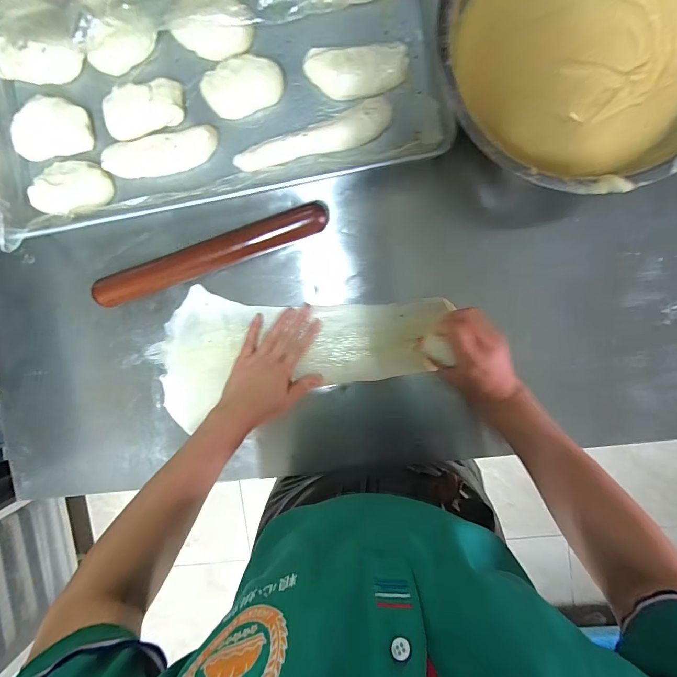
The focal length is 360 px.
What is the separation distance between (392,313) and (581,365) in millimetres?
283

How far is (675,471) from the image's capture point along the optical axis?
140.4 cm

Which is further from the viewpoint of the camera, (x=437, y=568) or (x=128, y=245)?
(x=128, y=245)

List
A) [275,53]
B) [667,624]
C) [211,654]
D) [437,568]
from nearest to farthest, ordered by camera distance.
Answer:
[211,654] → [437,568] → [667,624] → [275,53]

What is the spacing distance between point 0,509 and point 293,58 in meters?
1.51

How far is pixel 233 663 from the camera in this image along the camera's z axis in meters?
0.17

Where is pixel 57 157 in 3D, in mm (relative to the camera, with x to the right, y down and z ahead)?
(-387, -249, 499)

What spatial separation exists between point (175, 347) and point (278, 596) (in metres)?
0.39

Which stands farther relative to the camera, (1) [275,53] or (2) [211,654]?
(1) [275,53]

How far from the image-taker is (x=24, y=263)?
52.3 cm

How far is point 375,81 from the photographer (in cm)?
44.9

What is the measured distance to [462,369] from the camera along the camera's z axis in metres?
0.40

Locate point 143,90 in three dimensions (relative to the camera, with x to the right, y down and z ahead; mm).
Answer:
(-245, -311, 456)

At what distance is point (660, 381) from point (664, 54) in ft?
1.28

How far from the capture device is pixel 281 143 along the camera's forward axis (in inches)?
18.30

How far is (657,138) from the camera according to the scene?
414mm

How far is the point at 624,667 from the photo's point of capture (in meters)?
0.17

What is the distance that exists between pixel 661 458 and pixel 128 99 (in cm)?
196.6

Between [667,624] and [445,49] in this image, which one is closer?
[667,624]

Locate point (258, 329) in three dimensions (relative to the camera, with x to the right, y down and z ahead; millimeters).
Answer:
(-110, -13, 498)

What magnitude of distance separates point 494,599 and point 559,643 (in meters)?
0.03

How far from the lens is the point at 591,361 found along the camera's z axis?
502 millimetres

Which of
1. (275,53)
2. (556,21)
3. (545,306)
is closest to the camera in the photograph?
(556,21)
